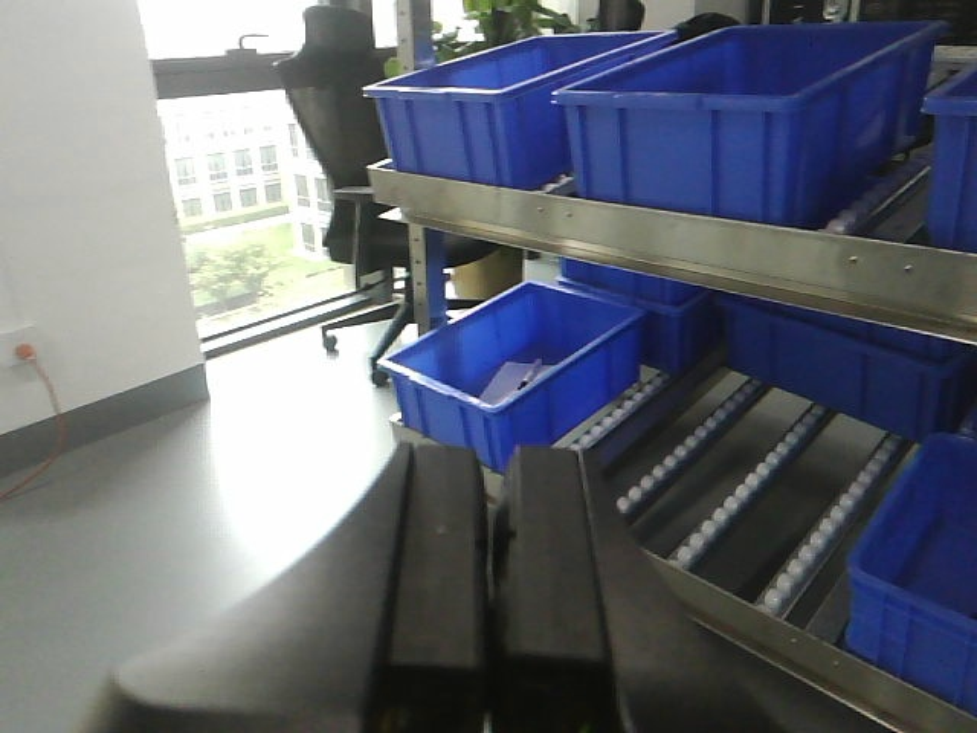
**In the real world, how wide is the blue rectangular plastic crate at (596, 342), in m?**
0.53 metres

